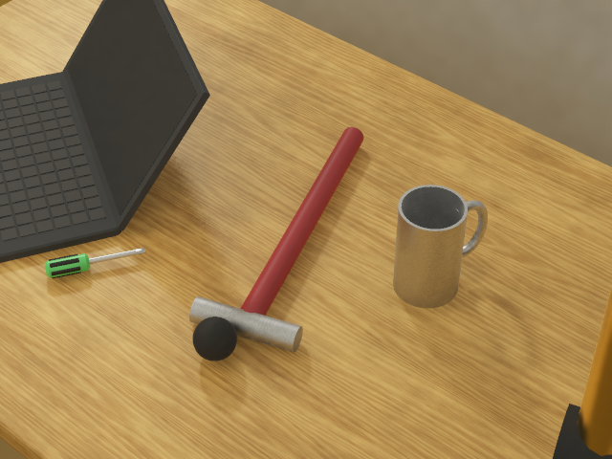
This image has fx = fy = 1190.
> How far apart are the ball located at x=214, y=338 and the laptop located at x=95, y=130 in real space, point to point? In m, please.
0.36 m
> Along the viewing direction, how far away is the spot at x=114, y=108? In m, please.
1.35 m
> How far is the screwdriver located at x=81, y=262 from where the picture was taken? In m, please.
1.23 m
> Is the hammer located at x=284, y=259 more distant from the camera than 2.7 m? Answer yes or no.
No
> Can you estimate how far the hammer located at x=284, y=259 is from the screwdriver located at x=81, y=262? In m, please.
0.21 m
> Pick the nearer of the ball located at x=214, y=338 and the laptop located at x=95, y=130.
The ball
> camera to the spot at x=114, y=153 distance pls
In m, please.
1.32 m
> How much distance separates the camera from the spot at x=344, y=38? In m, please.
1.91 m
